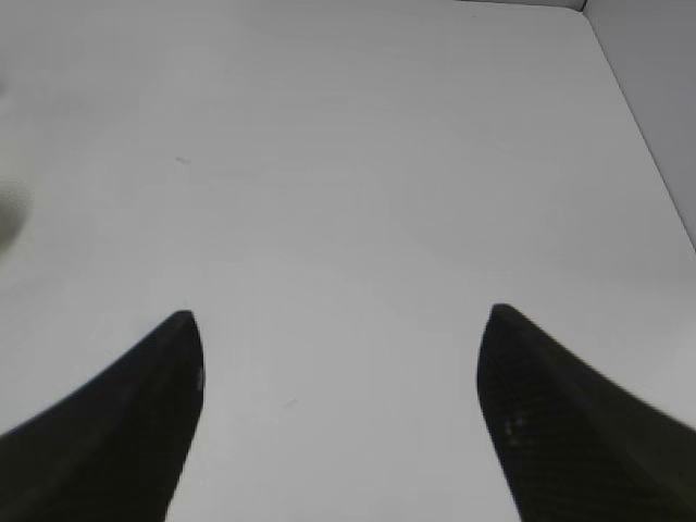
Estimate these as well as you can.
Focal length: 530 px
- What's the as-the-crow-flies distance from the surface at (10,150) to the surface at (566,218) (cm)?
- ~44.6 centimeters
- What's the as-the-crow-flies distance from the surface at (350,262) to the surface at (581,501) (cm)?
- ~30.9 centimeters
- What's the as-the-crow-flies distance from the surface at (328,30) to the surface at (176,124) (cm)?
- ~20.0 centimeters
- Distance from camera: which is greater, the surface at (566,218) or the surface at (328,30)?
- the surface at (328,30)
